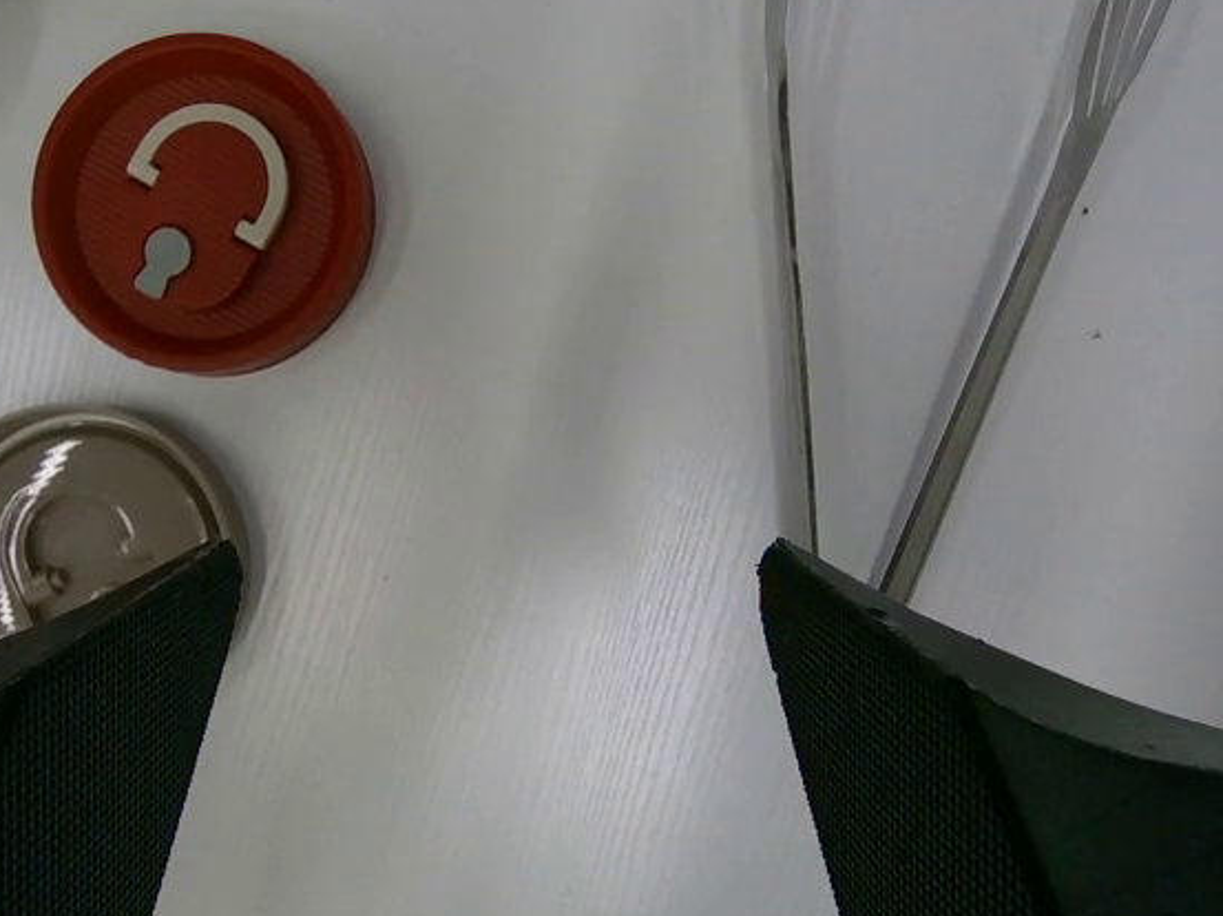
Input: What width must the gripper clear to close on the red lid at (202, 186)?
Output: ~11.8 cm
Input: Find the distance between the red lid at (202, 186) and the camera.
Output: ~29.5 cm
